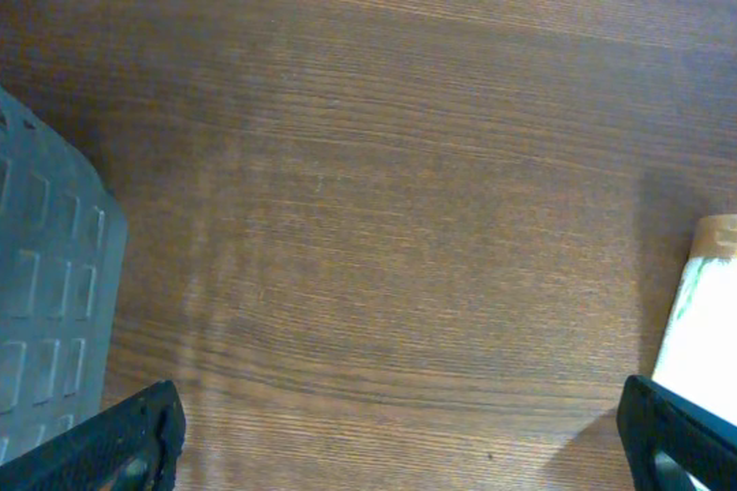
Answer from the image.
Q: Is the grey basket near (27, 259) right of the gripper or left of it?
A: Left.
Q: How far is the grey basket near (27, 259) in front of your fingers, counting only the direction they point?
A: Approximately 3.8 inches.
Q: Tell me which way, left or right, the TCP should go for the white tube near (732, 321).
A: Right.
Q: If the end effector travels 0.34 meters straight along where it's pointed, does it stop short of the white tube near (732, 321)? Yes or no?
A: No.
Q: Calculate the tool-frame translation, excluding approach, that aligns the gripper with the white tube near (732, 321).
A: 7.5 inches right, then 3.1 inches down.
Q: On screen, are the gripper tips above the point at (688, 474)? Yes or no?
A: Yes.
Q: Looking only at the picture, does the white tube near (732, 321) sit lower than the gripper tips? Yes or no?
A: No.
